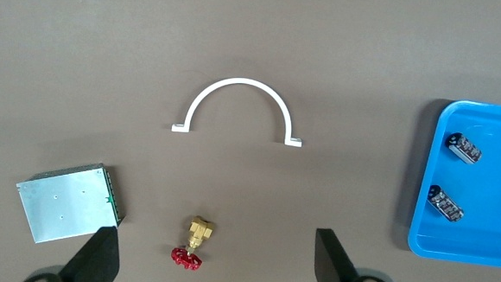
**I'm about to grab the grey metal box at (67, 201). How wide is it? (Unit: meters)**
0.135 meters.

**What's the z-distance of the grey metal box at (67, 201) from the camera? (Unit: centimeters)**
49.7 centimeters.

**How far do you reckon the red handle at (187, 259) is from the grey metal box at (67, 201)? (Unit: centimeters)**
20.2 centimeters.

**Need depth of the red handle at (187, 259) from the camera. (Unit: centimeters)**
52.7 centimeters.

